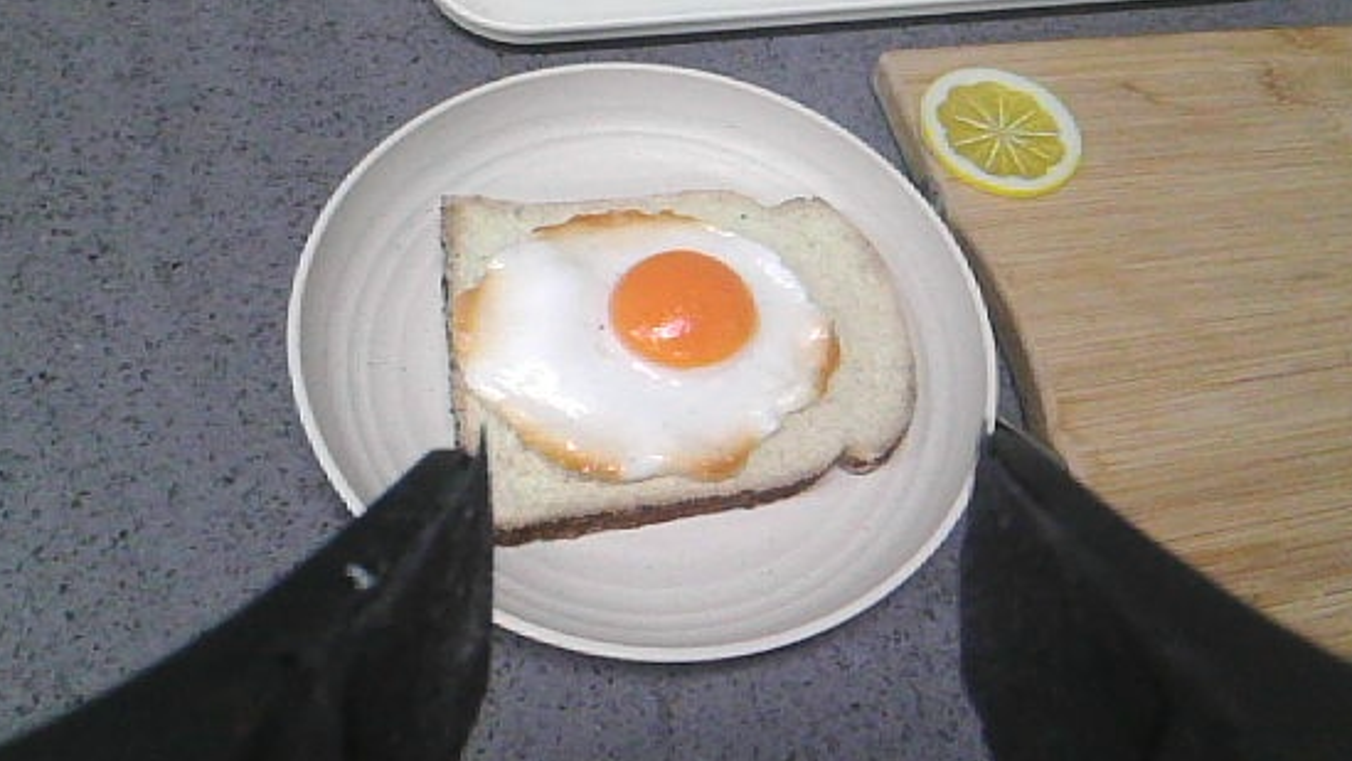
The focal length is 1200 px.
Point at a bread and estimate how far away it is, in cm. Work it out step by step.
Location: (850, 429)
Opposite edges: (452, 373), (906, 337)
Apparent size = √((906 − 452)² + (373 − 337)²) = 455 px
Actual size ≈ 13.2 cm
Distance = focal length × actual size ÷ apparent size = 1200 × 13.2 ÷ 455 = 34.8 cm
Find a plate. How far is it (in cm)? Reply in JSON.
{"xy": [740, 582], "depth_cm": 32.0}
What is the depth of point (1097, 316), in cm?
38.2
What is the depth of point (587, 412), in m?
0.32
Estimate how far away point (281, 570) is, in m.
0.30
